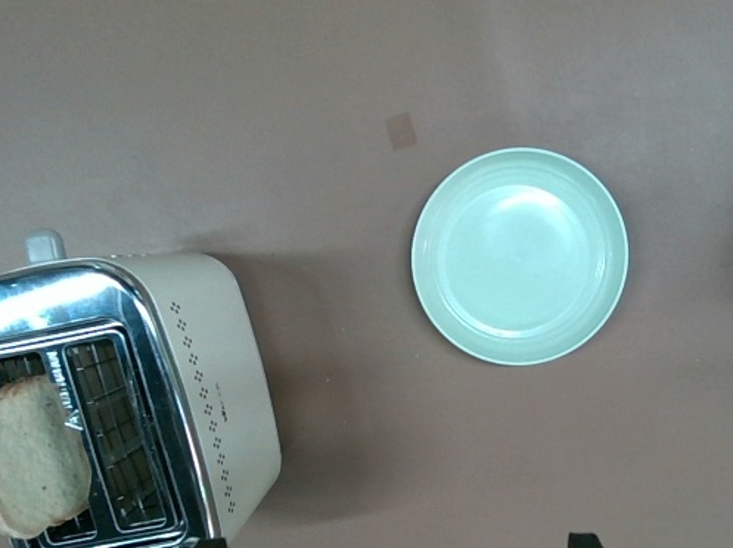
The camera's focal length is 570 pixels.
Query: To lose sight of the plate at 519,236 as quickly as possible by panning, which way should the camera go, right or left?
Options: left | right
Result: left
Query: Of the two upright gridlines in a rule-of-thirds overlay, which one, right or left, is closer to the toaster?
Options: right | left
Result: left
